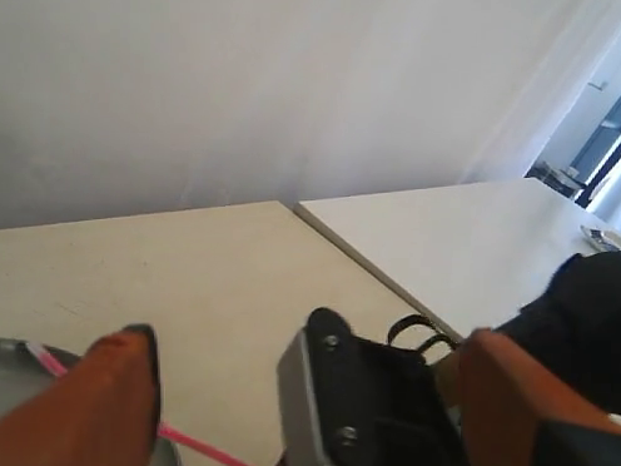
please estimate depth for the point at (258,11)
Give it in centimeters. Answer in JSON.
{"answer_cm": 85.6}
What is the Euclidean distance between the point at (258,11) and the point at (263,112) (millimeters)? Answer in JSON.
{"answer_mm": 174}
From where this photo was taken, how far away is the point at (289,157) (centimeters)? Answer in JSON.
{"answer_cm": 110.3}
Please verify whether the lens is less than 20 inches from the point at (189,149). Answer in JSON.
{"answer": false}
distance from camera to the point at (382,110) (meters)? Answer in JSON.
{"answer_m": 1.237}
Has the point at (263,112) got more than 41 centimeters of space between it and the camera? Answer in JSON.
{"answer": true}
